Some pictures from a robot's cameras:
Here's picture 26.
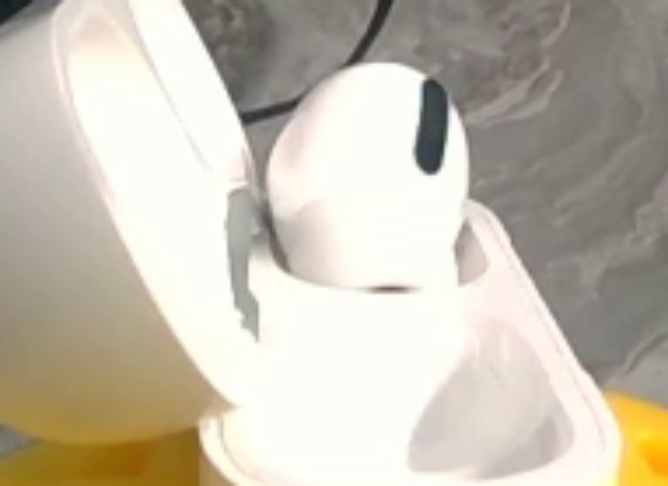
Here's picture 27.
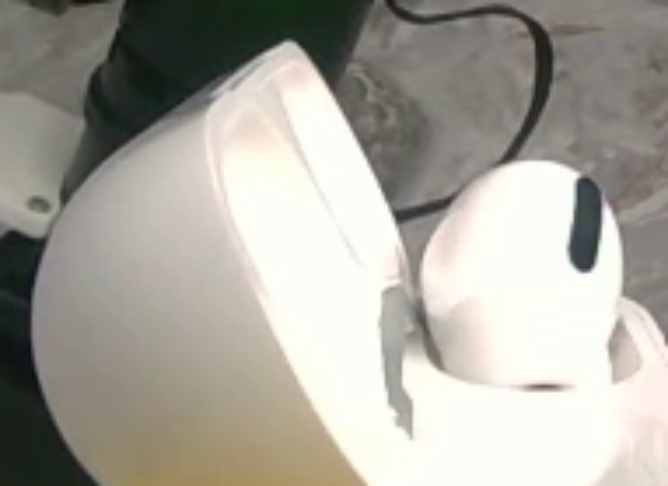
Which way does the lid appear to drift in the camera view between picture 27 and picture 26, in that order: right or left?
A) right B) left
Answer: B
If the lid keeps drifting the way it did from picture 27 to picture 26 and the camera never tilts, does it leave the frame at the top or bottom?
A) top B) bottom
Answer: A
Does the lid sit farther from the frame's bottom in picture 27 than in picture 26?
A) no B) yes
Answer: A
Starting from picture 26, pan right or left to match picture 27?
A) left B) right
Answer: A
